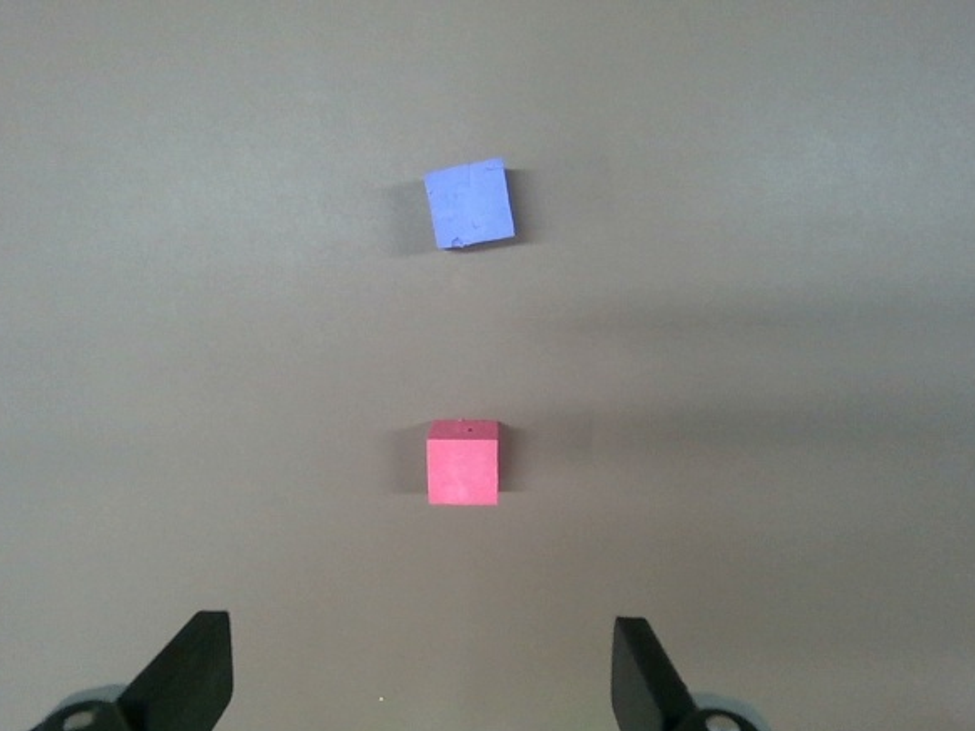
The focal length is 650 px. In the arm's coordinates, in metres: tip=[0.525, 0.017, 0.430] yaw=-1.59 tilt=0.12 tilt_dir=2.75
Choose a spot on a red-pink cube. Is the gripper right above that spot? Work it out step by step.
Red-pink cube: at (464, 447)
Where the gripper would land: (473, 380)
Gap right in the image ≈ -0.006 m
Gap up in the image ≈ -0.048 m
Image right, in the arm's axes = (cos(yaw), sin(yaw)) = (cos(-1.59), sin(-1.59)) = (-0.019, -1.000)
Image up, in the arm's axes = (-sin(yaw), cos(yaw)) = (1.000, -0.019)
Move = gap right * image right + gap up * image up = -0.006 * (-0.019, -1.000) + (-0.048) * (1.000, -0.019) = (-0.048, 0.007) m
Target = tip + move = (0.525, 0.017) + (-0.048, 0.007) = (0.477, 0.024) m
Length of the move = sqrt((-0.048)^2 + 0.007^2) = 0.049 m
Lined up (within 0.02 m)? 0.049 >= 0.02, so no
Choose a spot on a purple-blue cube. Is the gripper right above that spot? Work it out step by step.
Purple-blue cube: at (467, 193)
Where the gripper would land: (473, 380)
Gap right in the image ≈ 0.001 m
Gap up in the image ≈ 0.157 m
Image right, in the arm's axes = (cos(yaw), sin(yaw)) = (cos(-1.59), sin(-1.59)) = (-0.019, -1.000)
Image up, in the arm's axes = (-sin(yaw), cos(yaw)) = (1.000, -0.019)
Move = gap right * image right + gap up * image up = 0.001 * (-0.019, -1.000) + 0.157 * (1.000, -0.019) = (0.157, -0.004) m
Target = tip + move = (0.525, 0.017) + (0.157, -0.004) = (0.682, 0.013) m
Length of the move = sqrt(0.157^2 + (-0.004)^2) = 0.157 m
Lined up (within 0.02 m)? 0.157 >= 0.02, so no
